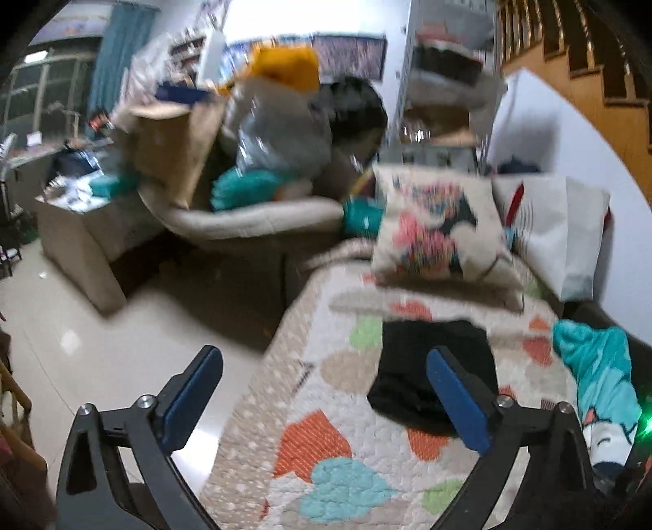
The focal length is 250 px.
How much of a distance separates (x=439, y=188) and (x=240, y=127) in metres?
0.605

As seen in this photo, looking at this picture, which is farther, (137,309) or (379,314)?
(137,309)

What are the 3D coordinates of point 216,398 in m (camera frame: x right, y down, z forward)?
(-0.311, 0.358, 0.606)

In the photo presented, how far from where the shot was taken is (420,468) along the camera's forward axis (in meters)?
0.218

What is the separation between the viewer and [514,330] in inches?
16.31

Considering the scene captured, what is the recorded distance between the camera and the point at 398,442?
252mm

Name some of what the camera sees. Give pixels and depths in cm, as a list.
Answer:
- pants (412, 367): 29.2 cm

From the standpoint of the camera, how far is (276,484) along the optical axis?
200 millimetres

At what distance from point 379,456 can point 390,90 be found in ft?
7.538

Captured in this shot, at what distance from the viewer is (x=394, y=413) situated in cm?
28.1

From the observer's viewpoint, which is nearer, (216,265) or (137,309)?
(137,309)

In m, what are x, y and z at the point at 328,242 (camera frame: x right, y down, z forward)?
(0.010, -0.082, 0.658)

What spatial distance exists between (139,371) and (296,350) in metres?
0.624

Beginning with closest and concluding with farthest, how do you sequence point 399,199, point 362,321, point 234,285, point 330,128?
1. point 362,321
2. point 399,199
3. point 330,128
4. point 234,285

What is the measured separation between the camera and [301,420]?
0.277 metres

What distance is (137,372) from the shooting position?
597mm

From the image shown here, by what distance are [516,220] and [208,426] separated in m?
1.060

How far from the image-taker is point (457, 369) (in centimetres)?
8.8
